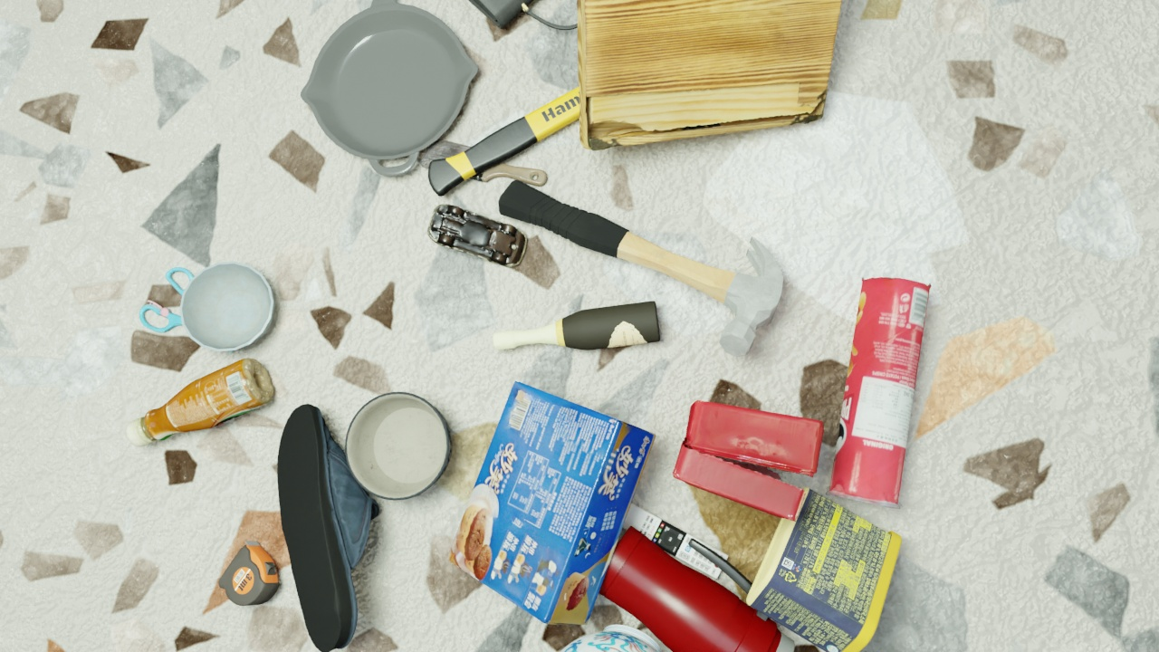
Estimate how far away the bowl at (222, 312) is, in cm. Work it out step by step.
Edges: (180, 307), (275, 307)
Actual size parallel to the image plane ≈ 11.0 cm
Apparent size = 275 - 180 = 95 px
Focal length ≈ 830 px
Distance from the camera = focal length · actual size / apparent size = 830 · 11.0 / 95 = 96.1 cm
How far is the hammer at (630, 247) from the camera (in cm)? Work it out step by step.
Edges: (512, 181), (757, 330)
Actual size parallel to the image plane ≈ 31.5 cm
Apparent size = √((757 - 512)² + (330 - 181)²) = 287 px
Distance from the camera = focal length · actual size / apparent size = 830 · 31.5 / 287 = 91.1 cm
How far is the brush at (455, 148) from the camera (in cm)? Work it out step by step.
Edges: (422, 152), (545, 183)
Actual size parallel to the image plane ≈ 14.9 cm
Apparent size = √((545 - 422)² + (183 - 152)²) = 127 px
Distance from the camera = focal length · actual size / apparent size = 830 · 14.9 / 127 = 97.4 cm
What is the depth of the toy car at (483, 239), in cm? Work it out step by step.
Edges: (430, 220), (524, 251)
Actual size parallel to the image plane ≈ 11.4 cm
Apparent size = √((524 - 430)² + (251 - 220)²) = 99 px
Distance from the camera = focal length · actual size / apparent size = 830 · 11.4 / 99 = 95.6 cm
